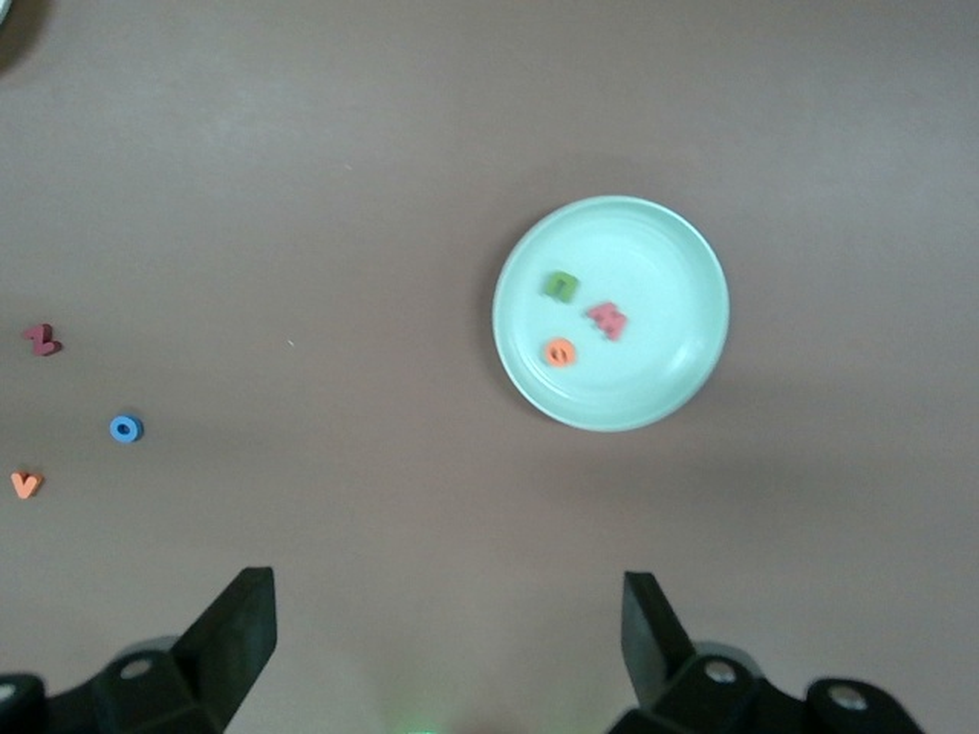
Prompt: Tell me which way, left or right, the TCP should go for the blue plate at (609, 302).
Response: Right.

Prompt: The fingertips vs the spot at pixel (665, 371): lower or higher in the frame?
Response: Lower.

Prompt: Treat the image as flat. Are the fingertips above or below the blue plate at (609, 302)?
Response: Below.

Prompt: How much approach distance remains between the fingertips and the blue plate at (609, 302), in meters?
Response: 0.361m.

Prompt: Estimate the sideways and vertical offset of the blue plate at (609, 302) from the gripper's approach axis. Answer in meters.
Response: 0.115m to the right, then 0.077m up.

